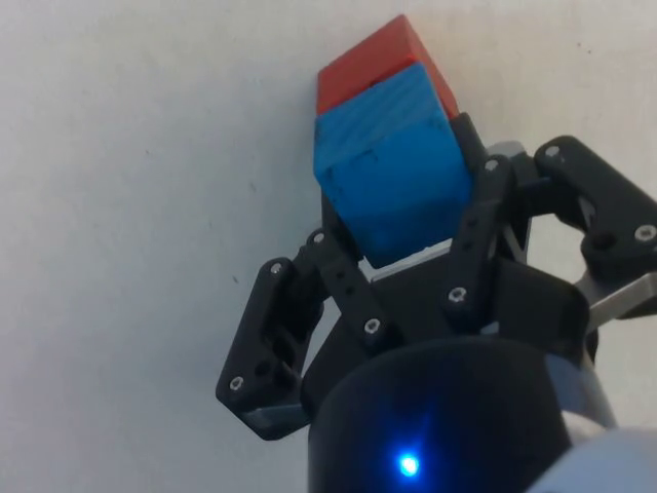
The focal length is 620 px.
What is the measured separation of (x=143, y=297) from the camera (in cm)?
40.4

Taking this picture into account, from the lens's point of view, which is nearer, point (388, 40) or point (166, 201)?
point (388, 40)

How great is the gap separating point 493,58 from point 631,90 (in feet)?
0.237

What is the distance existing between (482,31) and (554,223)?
123 mm

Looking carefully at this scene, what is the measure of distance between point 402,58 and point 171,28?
11.6cm

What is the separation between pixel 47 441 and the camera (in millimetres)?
500

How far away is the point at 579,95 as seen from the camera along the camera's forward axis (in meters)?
0.313

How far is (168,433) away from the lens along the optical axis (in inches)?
19.35

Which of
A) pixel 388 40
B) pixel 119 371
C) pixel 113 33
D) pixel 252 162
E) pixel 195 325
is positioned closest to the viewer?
pixel 388 40

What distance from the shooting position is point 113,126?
0.330 meters

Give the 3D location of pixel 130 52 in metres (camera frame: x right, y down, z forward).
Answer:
(-0.097, -0.099, 0.306)

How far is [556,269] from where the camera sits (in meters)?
0.381

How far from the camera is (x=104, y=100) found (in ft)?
1.053

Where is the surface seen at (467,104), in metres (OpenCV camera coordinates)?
(0.069, -0.078, 0.318)

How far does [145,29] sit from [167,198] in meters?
0.095

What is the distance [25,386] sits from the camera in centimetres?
46.1

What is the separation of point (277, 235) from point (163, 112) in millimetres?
95

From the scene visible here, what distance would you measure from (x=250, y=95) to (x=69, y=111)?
0.095m

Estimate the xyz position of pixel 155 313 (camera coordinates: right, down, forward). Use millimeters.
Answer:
(-115, 37, 413)

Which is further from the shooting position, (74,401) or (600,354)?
(74,401)

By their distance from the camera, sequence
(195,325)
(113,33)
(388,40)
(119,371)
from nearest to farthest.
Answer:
(388,40), (113,33), (195,325), (119,371)

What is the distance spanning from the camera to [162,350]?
1.424ft
